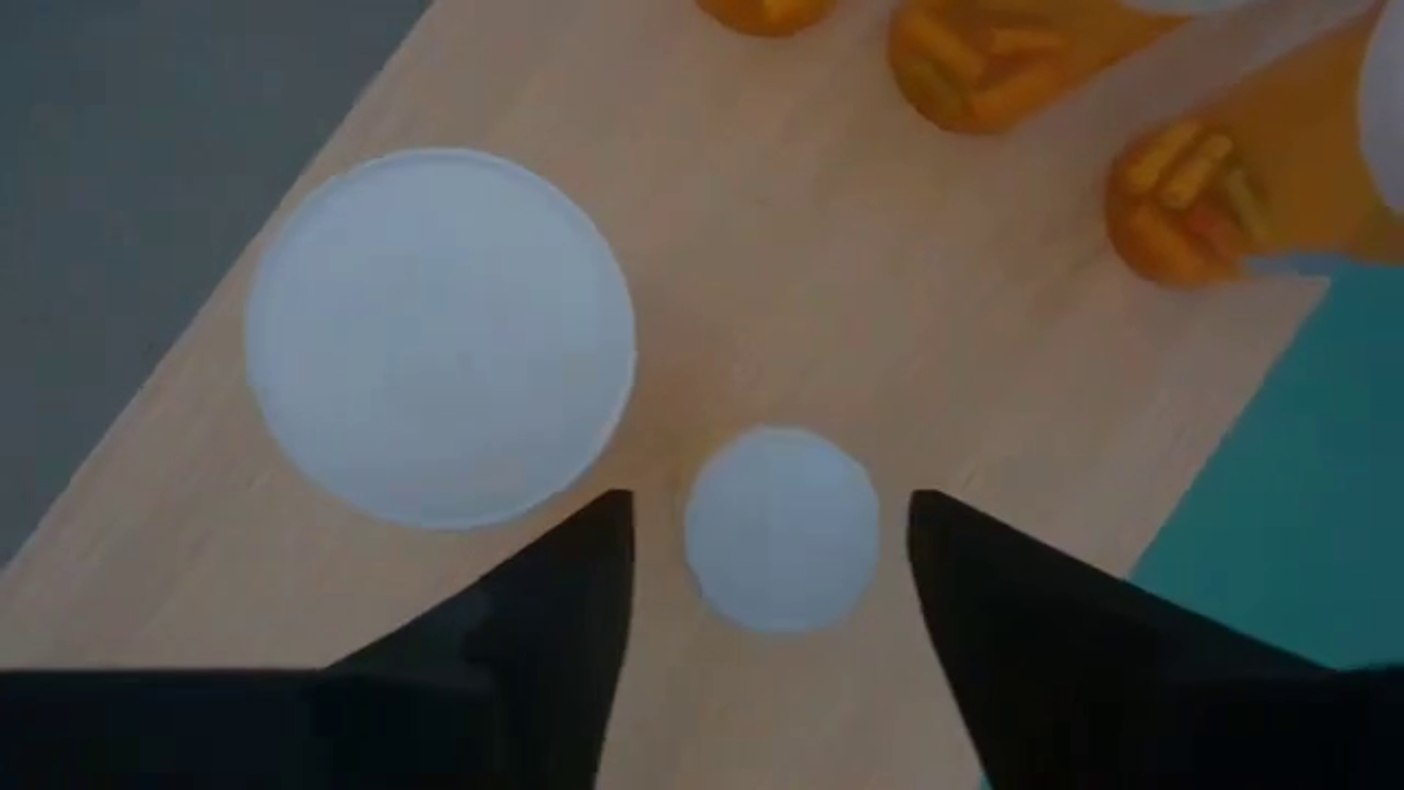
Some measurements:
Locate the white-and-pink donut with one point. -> Not in frame.
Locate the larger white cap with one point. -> column 439, row 334
